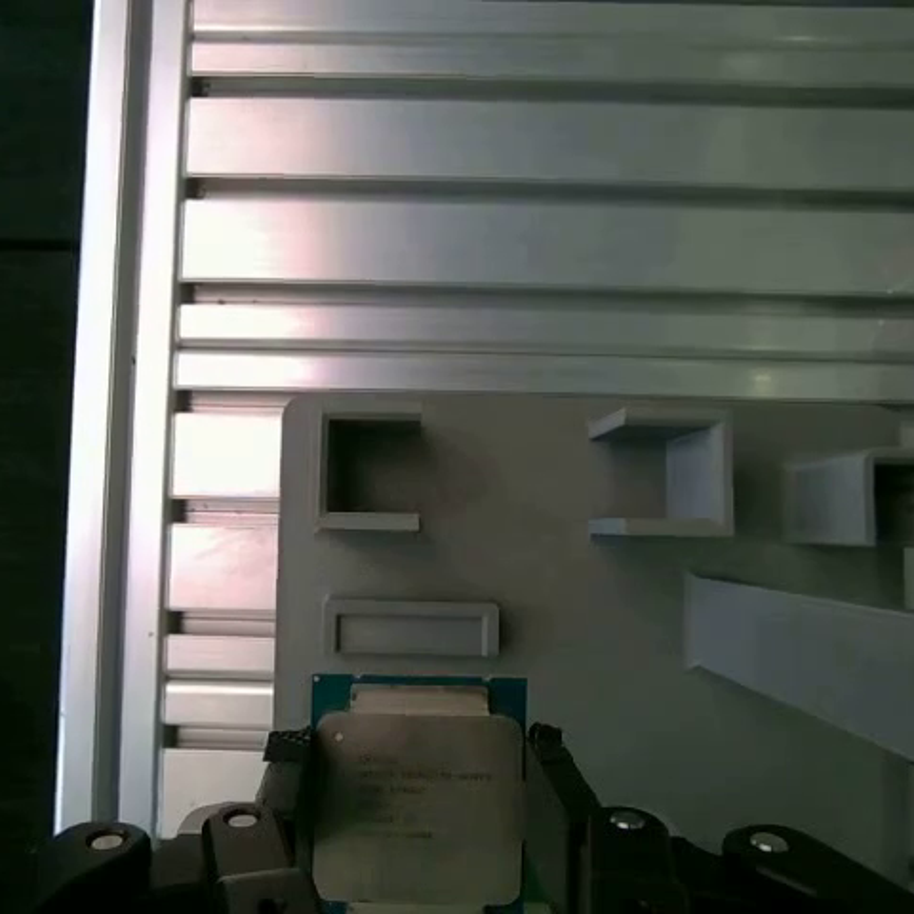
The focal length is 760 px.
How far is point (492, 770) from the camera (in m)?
0.146
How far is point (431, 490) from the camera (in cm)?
26.6
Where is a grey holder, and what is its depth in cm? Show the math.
Location: (880, 496)
Endpoints: (874, 448), (874, 545)
Apparent span = 545 - 448 = 97 px
Physical span ≈ 2.9 cm
Depth = focal length · physical span / apparent span = 760 · 2.9 / 97 = 22.7 cm
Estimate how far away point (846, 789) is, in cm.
25.8
